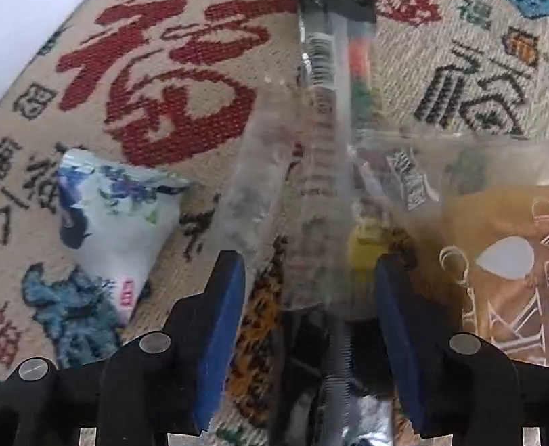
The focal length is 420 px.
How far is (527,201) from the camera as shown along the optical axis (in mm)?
98

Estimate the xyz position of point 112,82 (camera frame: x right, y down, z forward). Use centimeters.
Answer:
(-7.9, -6.4, 18.1)

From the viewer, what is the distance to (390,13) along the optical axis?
0.183 metres

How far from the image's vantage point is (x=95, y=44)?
191 mm

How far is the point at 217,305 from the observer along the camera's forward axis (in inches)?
3.78

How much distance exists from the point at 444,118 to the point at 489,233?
0.081 m

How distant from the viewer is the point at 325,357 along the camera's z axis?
0.401ft

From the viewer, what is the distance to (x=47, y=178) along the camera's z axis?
167mm

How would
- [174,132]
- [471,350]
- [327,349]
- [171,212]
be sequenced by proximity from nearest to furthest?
[471,350] < [327,349] < [171,212] < [174,132]

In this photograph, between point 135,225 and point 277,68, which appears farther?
point 277,68

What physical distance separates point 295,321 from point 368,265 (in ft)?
0.093

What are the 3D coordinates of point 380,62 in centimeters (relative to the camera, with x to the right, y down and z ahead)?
(4.7, -7.2, 17.4)

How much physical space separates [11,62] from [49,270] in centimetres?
11.5

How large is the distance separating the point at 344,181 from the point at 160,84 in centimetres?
9.8

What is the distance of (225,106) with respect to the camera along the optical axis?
172 mm

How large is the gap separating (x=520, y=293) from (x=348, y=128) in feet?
0.273

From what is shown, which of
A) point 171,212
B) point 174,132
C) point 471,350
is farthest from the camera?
point 174,132

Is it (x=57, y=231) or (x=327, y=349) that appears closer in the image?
(x=327, y=349)

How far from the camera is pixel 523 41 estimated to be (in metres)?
0.172

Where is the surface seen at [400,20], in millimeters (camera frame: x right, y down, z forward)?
(62, -98, 181)

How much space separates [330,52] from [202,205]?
0.080m

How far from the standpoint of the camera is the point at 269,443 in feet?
0.403

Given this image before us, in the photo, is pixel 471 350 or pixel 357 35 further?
pixel 357 35
